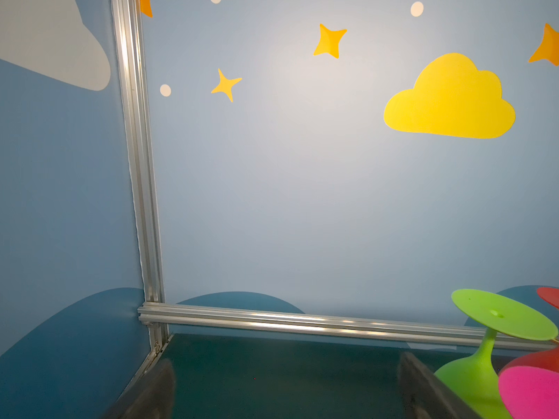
Tell me how far into the scene the spot at pixel (x=267, y=294) sits, measured from the camera.
A) 0.383 m B) 0.553 m
B
Estimate depth: the spot at pixel (x=519, y=159).
A) 1.043 m B) 0.475 m
B
From where this photo was taken, how far away is the spot at pixel (x=174, y=156)?
A) 0.496 m B) 0.275 m C) 0.895 m
A
